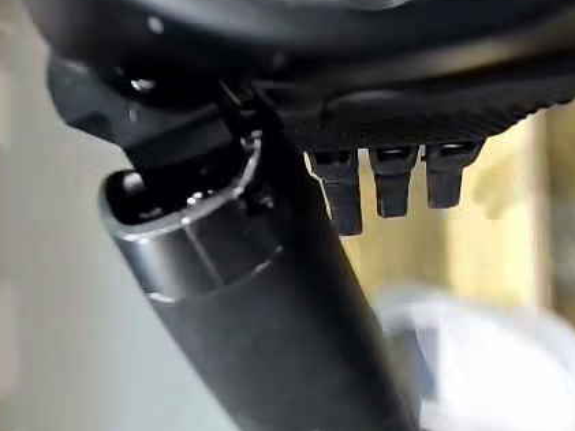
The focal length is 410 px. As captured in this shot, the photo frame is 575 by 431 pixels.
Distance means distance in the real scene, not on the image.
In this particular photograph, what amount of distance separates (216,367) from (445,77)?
0.058 m

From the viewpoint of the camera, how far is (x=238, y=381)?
7.3 centimetres

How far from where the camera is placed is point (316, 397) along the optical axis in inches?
2.95

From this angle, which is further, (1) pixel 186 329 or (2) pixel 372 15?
(1) pixel 186 329

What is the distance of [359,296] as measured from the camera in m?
0.080

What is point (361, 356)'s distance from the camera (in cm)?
7.7

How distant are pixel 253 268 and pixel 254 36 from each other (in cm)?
3.2

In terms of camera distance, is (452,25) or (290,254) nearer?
(452,25)

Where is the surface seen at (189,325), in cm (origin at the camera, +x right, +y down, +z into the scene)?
(-1.6, 1.8, 6.7)

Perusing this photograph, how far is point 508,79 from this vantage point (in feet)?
0.163

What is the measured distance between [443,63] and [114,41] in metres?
0.037

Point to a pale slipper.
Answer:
(503, 379)

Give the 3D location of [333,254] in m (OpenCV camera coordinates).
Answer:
(0.008, 0.007, 0.074)

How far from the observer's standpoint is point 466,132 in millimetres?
69

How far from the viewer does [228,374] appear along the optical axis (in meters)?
0.072

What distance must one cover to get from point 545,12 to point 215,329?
6.1cm

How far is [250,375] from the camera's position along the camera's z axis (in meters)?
0.072
